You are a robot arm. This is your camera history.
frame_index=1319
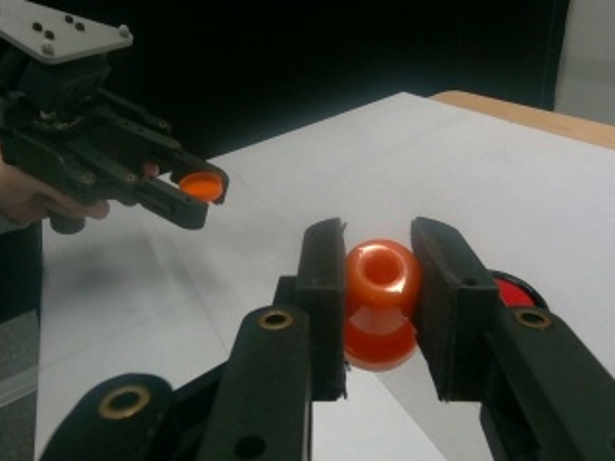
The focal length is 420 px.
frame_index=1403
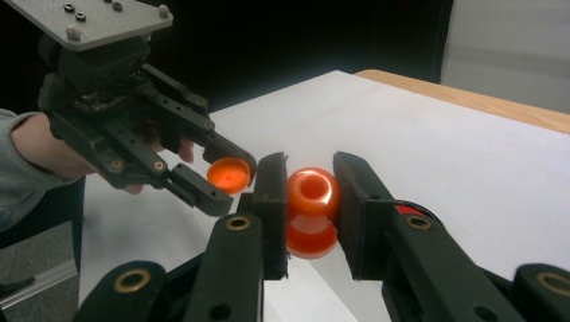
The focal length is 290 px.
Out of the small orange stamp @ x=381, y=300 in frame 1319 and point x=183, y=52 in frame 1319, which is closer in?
The small orange stamp @ x=381, y=300 in frame 1319.
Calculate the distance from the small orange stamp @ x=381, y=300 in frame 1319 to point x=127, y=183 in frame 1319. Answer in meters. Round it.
0.21 meters.
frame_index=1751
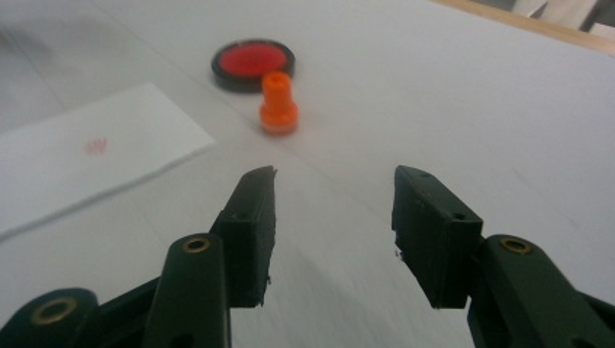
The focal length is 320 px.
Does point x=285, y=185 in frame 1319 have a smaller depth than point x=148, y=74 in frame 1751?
No.
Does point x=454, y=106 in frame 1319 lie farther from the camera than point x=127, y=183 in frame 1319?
Yes.
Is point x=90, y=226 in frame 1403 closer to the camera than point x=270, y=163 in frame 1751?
No.
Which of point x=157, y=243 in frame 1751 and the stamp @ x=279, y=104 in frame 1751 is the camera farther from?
The stamp @ x=279, y=104 in frame 1751.
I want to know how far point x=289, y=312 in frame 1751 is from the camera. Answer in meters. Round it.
0.14 meters.
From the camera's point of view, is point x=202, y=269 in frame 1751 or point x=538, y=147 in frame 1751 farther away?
Point x=538, y=147 in frame 1751.
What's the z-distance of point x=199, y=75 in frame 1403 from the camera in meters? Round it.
0.79 meters.
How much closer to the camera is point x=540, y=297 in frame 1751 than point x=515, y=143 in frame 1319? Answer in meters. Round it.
0.37 meters.
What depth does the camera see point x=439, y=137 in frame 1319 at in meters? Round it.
0.47 meters.
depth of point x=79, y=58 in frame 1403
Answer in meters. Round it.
0.15 meters.
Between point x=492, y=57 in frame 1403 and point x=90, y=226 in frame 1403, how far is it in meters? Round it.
1.75 meters.
